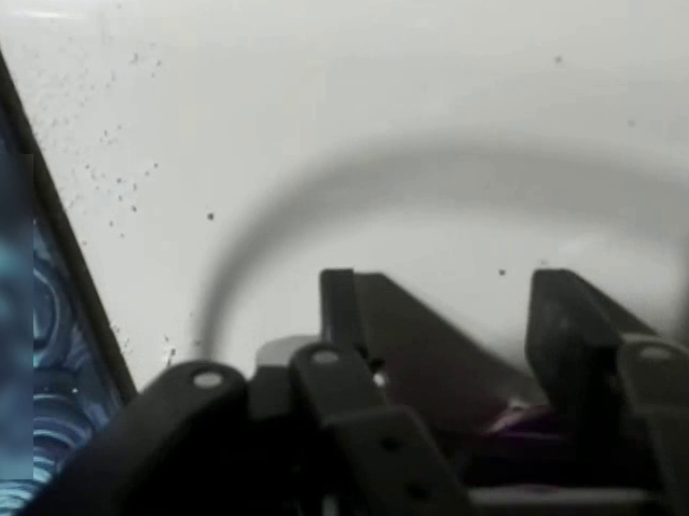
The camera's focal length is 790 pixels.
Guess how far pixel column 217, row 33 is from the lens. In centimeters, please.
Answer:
I'd estimate 16.8 centimeters.
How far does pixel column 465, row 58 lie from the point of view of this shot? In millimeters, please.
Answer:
That's 164 millimeters.
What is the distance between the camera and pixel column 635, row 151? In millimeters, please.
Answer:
I'd estimate 167 millimeters.
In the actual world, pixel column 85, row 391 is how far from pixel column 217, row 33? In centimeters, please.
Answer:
~9.4 centimeters
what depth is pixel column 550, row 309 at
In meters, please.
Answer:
Its depth is about 0.158 meters.
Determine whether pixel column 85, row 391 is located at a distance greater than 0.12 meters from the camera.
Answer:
Yes.
